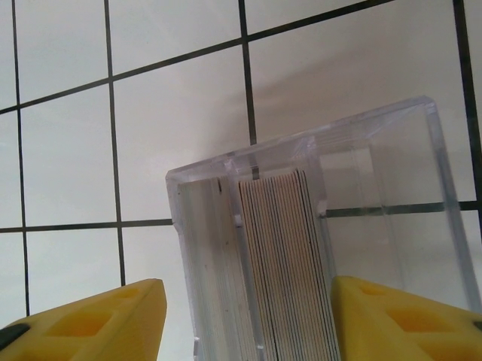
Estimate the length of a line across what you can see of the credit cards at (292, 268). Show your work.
Actual span: about 2.2 cm
Endpoints: (253, 275), (321, 264)
Apparent span = sqrt((321 - 253)^2 + (275 - 264)^2) = 69 px
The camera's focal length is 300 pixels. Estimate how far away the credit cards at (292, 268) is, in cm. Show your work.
Depth = focal length * actual span / apparent span = 300 * 2.2 / 69 = 9.6 cm
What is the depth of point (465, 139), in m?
0.128
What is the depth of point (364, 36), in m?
0.143
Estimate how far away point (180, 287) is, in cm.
18.1
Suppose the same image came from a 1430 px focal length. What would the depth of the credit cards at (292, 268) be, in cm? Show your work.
Depth = focal length * actual span / apparent span = 1430 * 2.2 / 69 = 45.6 cm
